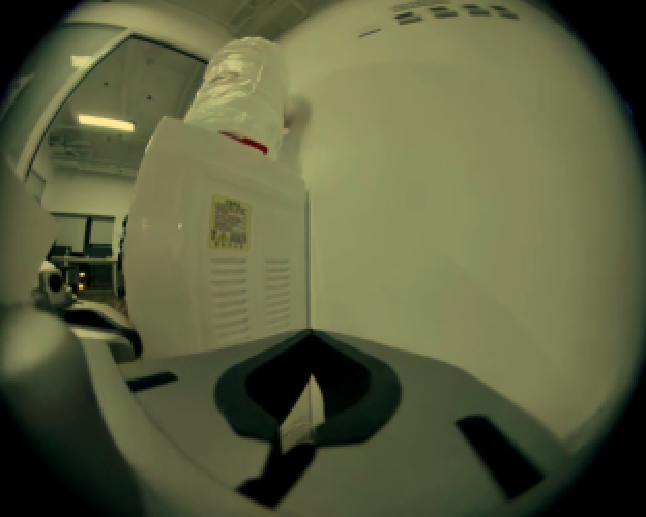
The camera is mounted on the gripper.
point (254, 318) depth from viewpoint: 21.4 cm
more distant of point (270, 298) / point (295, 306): Point (295, 306)
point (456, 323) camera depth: 14.2 cm
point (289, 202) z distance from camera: 26.8 cm
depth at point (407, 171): 18.3 cm
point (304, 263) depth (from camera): 29.5 cm
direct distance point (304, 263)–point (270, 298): 9.5 cm
